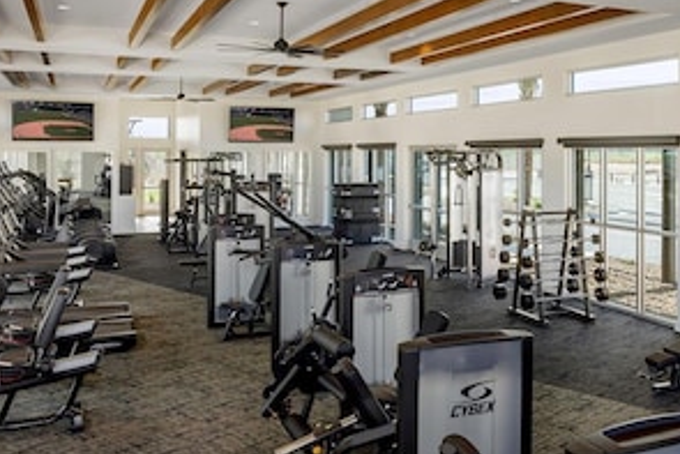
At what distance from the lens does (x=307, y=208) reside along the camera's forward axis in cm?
1874

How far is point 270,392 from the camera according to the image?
5.40 metres

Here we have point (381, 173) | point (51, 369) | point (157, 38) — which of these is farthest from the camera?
point (381, 173)

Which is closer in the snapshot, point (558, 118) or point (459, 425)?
point (459, 425)

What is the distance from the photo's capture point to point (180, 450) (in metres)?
4.89

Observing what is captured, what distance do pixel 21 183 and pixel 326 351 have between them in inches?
541

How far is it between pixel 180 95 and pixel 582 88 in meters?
9.87

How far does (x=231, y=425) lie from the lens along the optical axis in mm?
5309

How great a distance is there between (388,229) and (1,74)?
7325 millimetres

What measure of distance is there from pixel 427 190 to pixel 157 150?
7143 millimetres

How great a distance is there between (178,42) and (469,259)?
481cm

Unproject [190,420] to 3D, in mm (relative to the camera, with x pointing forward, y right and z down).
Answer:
(5457, -1003, 1347)

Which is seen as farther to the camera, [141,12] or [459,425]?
[141,12]

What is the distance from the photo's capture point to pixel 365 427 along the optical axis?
13.3 ft

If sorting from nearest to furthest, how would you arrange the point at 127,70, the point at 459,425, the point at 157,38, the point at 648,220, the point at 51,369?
1. the point at 459,425
2. the point at 51,369
3. the point at 648,220
4. the point at 157,38
5. the point at 127,70

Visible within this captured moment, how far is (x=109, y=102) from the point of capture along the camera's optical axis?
17860mm

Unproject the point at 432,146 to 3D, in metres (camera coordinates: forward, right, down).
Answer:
(13.10, 1.66, -1.42)

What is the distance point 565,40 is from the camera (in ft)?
28.1

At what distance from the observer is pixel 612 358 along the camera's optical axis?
6.75m

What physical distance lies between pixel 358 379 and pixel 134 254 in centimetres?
1146

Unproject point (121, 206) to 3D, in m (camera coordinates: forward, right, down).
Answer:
(18.03, -4.81, -0.47)

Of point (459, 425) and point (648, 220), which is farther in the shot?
point (648, 220)

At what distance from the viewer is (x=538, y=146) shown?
390 inches
